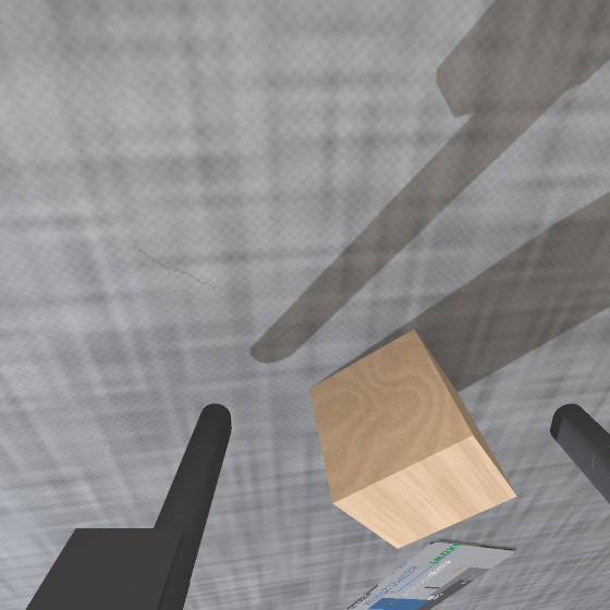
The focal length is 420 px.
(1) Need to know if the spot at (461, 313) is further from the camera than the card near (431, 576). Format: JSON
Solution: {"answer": false}
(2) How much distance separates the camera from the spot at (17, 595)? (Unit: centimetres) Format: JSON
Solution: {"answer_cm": 16.2}
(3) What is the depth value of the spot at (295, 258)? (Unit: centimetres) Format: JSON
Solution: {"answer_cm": 9.2}
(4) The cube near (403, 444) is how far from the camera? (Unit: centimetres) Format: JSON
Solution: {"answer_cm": 9.1}
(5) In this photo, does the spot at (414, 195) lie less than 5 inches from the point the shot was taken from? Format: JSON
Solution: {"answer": true}
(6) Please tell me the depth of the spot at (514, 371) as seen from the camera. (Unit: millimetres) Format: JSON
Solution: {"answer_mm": 126}
